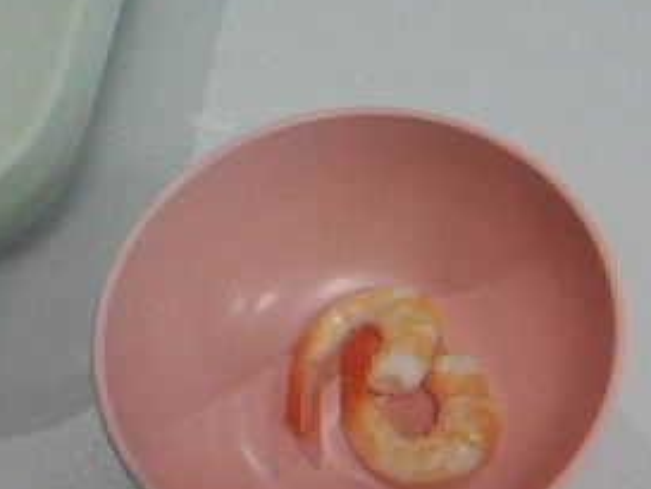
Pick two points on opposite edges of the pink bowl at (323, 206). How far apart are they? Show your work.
Real span ≈ 13.3 cm
Edges: (94, 344), (621, 344)
Span in the image = 621 − 94 = 527 px
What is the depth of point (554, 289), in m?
0.327
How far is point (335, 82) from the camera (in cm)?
41.0
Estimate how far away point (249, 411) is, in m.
0.338
